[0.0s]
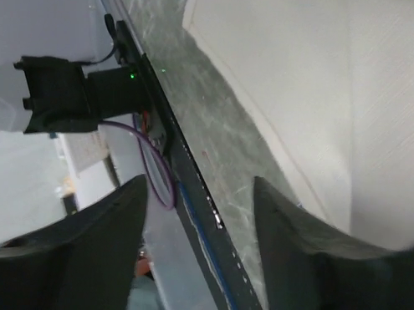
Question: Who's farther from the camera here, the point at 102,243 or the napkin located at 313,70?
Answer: From the camera's viewpoint, the farther of the point at 102,243 and the napkin located at 313,70 is the napkin located at 313,70.

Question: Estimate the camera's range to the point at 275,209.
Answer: The distance between the lens and the point at 275,209 is 10.2 cm.

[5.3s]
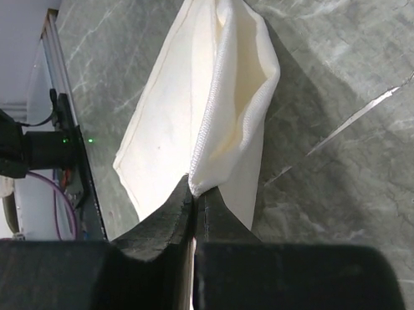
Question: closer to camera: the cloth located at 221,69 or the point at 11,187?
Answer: Of the point at 11,187 and the cloth located at 221,69, the one nearer the lens is the cloth located at 221,69.

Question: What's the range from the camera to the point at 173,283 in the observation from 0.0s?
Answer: The distance between the lens and the point at 173,283 in the observation from 0.0s is 61.7 cm.

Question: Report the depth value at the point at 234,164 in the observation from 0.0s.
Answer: The point at 234,164 in the observation from 0.0s lies at roughly 27.0 cm from the camera.

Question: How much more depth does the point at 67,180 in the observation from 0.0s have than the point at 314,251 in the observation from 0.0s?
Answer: The depth gap between the point at 314,251 in the observation from 0.0s and the farther point at 67,180 in the observation from 0.0s is 253.4 cm.

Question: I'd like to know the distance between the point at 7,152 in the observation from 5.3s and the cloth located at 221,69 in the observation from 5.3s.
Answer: Straight-line distance, the point at 7,152 in the observation from 5.3s to the cloth located at 221,69 in the observation from 5.3s: 40.1 cm.

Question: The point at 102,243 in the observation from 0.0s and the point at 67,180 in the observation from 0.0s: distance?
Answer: Between the point at 102,243 in the observation from 0.0s and the point at 67,180 in the observation from 0.0s, the distance is 273.3 cm.

